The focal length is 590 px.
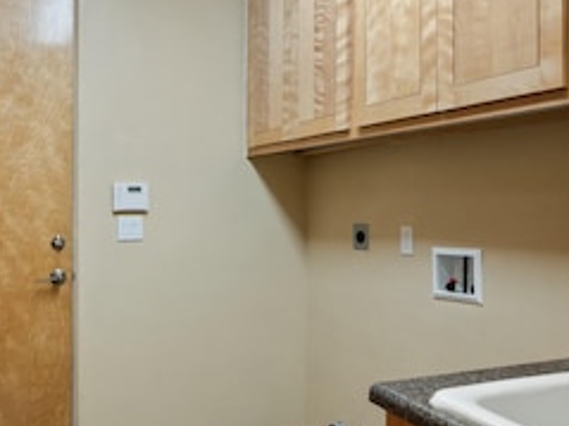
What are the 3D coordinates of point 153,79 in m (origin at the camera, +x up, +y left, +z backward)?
(0.60, 0.61, -2.62)

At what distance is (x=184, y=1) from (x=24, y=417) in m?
1.97

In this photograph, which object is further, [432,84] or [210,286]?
[210,286]

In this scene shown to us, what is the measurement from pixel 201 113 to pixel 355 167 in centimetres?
75

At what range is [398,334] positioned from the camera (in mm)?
2404

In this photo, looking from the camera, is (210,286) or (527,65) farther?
(210,286)

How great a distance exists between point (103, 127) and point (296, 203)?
1.02 metres

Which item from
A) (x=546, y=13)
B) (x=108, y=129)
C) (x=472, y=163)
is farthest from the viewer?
(x=108, y=129)

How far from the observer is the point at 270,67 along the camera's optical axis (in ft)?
8.51

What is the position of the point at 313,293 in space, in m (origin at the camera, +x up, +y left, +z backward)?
(-0.39, -0.12, -2.97)

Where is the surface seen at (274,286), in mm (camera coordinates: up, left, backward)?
(-359, 69, -2931)

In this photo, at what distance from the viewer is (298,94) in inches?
94.4

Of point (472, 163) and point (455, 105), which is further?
point (472, 163)

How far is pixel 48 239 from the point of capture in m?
2.42

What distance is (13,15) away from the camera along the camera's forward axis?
2.33 meters

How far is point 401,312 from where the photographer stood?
2394mm

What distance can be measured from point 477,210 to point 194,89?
1350 millimetres

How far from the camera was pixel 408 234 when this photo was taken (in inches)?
93.3

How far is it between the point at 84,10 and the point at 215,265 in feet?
4.22

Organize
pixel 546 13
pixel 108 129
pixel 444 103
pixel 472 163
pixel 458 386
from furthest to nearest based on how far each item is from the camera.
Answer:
1. pixel 108 129
2. pixel 472 163
3. pixel 444 103
4. pixel 546 13
5. pixel 458 386

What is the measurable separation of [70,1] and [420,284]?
1856 millimetres

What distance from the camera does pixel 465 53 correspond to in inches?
65.0

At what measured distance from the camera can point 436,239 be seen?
223 cm
